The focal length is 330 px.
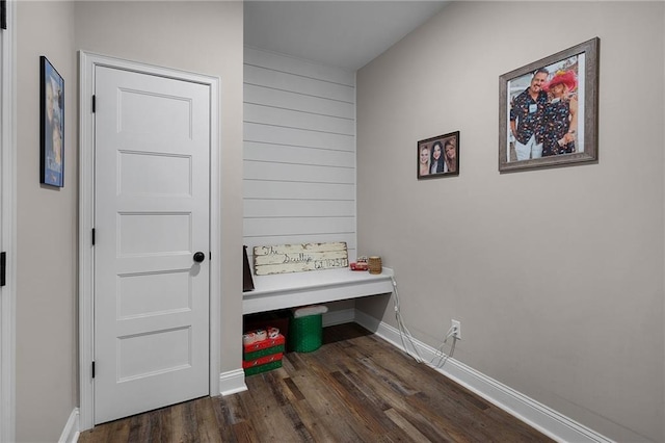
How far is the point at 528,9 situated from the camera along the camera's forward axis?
1.88 meters

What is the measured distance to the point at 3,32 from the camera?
3.42 feet

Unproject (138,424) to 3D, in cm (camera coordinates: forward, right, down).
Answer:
(185, -109, 114)

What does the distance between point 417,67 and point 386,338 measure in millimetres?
2387

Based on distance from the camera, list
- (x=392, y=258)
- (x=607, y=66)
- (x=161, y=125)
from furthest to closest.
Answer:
1. (x=392, y=258)
2. (x=161, y=125)
3. (x=607, y=66)

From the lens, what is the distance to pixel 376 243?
3203mm

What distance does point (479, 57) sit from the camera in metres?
2.18

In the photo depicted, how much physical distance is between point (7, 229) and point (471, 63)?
8.41ft

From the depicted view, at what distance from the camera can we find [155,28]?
1.93 metres

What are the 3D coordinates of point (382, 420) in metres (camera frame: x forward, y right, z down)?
(1.90, 0.29, 1.15)

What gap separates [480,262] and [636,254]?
820 mm

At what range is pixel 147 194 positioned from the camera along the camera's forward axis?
193 centimetres

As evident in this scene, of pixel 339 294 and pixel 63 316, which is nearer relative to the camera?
pixel 63 316

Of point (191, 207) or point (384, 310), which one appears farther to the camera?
point (384, 310)

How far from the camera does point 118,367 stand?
1.89 m

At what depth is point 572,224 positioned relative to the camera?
67.4 inches

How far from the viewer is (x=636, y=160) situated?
1478mm

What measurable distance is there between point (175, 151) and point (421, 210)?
1842 millimetres

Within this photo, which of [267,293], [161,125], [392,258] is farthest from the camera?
[392,258]

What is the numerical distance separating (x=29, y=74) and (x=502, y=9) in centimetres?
244

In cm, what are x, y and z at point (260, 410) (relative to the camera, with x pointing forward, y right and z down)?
(199, -44, 114)

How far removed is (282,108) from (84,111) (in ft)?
5.53

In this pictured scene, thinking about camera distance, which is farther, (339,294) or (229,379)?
(339,294)
